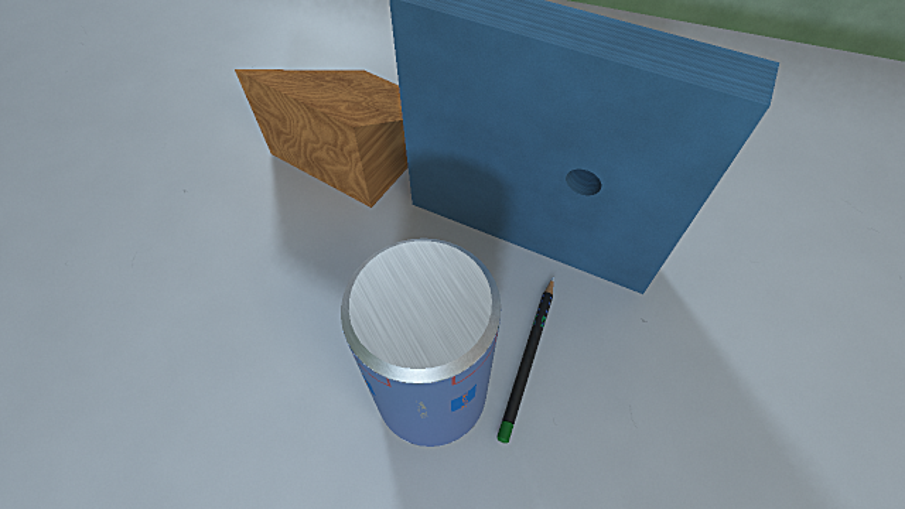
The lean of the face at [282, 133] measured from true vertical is 0°.
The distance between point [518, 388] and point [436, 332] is 12.4 cm.
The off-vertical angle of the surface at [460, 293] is 90°.
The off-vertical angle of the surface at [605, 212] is 0°.
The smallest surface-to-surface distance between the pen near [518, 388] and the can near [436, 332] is 1.2 cm.
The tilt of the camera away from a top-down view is 32°.
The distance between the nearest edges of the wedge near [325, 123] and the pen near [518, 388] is 14.3 cm.
